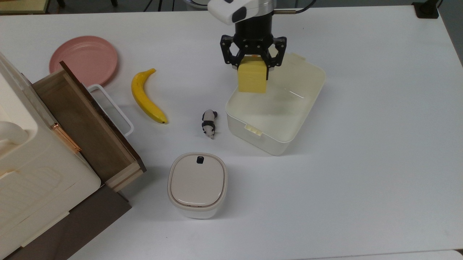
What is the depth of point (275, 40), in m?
0.67
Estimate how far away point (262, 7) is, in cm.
58.1
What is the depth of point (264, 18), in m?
0.61
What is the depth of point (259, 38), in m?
0.64
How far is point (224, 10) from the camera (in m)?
0.56
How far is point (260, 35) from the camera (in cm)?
63.2
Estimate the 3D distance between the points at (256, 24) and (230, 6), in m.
0.07
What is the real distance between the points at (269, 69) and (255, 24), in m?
0.13
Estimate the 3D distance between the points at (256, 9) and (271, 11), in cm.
6.6
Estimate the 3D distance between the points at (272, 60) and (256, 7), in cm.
15.6
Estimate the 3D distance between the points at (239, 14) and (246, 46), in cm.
10.6
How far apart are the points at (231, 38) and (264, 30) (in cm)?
8.2
